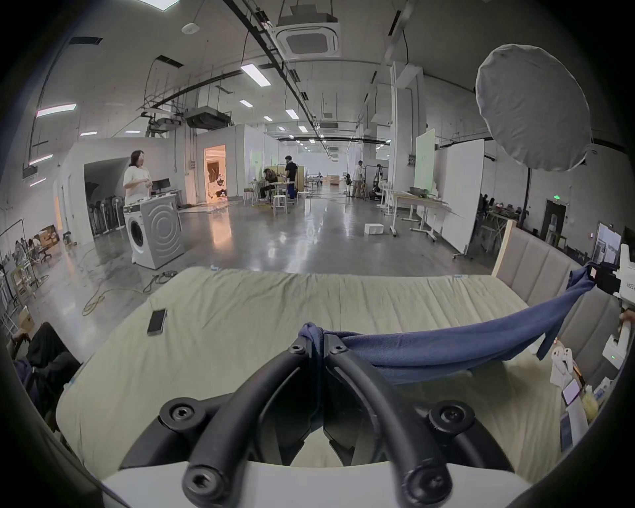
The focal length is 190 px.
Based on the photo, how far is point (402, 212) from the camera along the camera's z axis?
480.5 cm

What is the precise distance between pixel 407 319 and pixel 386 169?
6922 mm

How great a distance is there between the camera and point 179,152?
16.397 feet

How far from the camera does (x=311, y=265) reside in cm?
213.0

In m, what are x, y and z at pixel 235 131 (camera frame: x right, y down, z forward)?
(-2.940, -4.433, 5.447)

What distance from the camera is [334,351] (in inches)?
3.32

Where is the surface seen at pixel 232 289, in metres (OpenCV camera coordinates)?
(-0.388, 0.157, 0.794)

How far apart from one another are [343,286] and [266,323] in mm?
388

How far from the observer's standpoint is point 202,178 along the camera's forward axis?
5964 millimetres

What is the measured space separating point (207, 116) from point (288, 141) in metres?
3.184

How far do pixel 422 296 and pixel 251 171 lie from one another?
23.239ft

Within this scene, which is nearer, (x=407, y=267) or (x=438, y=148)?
(x=407, y=267)

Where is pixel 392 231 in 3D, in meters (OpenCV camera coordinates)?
(1.326, -0.408, 3.146)

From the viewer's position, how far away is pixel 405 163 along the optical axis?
481.8cm

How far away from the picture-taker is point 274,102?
5.363 meters

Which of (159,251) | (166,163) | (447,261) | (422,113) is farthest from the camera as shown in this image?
(166,163)

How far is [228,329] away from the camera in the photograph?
56.8 centimetres

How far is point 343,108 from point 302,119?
167.6cm

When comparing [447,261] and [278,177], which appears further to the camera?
[278,177]

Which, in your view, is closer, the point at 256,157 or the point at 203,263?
the point at 203,263

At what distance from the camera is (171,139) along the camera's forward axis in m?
4.677

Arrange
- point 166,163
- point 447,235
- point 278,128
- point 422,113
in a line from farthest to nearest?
point 278,128
point 166,163
point 422,113
point 447,235

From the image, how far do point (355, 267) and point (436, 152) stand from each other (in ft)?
10.874
